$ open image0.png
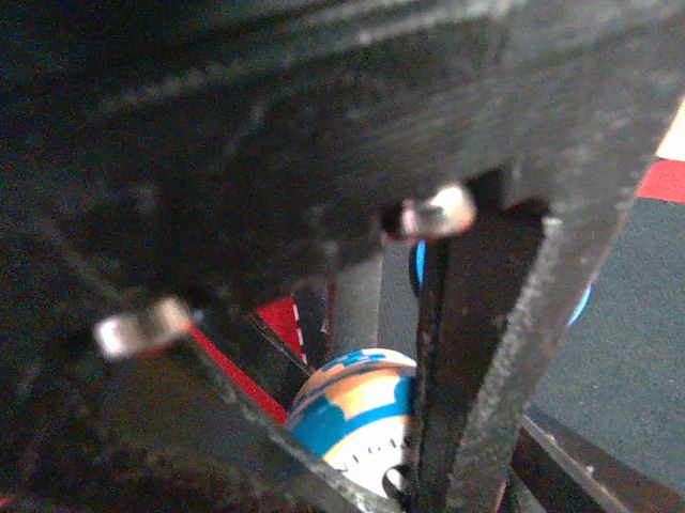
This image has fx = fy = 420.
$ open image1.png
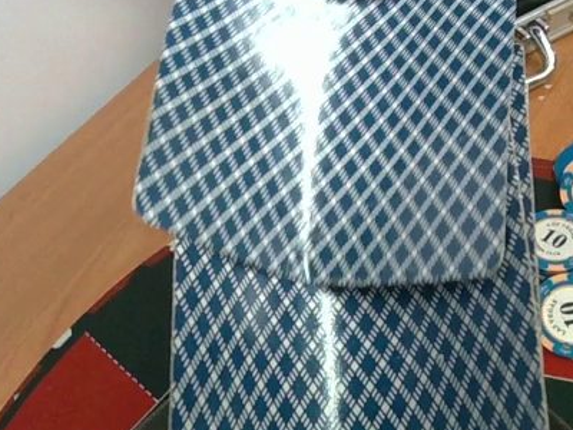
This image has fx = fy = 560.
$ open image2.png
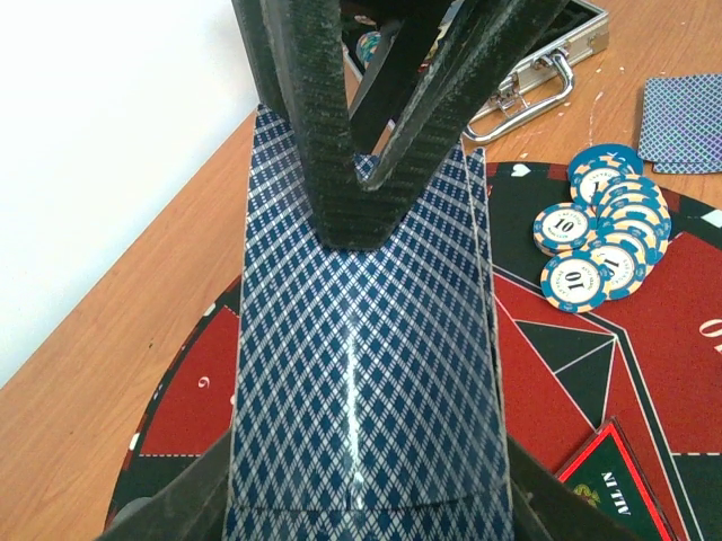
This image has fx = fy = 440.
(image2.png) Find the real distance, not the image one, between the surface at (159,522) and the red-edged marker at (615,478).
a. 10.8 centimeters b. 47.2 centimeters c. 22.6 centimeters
c
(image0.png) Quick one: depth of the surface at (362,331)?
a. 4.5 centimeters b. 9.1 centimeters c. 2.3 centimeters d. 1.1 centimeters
b
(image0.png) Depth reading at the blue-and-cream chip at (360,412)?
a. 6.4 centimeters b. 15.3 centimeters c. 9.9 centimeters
a
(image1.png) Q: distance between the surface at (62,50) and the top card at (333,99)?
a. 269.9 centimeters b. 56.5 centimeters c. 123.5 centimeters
b
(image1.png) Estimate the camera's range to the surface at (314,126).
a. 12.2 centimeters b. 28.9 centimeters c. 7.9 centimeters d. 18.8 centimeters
c
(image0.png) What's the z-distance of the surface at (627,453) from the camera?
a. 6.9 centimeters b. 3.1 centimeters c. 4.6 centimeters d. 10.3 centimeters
d
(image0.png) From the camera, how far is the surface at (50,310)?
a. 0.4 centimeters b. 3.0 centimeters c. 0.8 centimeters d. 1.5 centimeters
b
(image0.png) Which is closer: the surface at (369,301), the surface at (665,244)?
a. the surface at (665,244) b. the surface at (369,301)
b
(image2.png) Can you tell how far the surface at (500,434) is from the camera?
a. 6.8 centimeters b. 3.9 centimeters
a
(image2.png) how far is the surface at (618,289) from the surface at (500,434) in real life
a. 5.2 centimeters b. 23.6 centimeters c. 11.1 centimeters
b
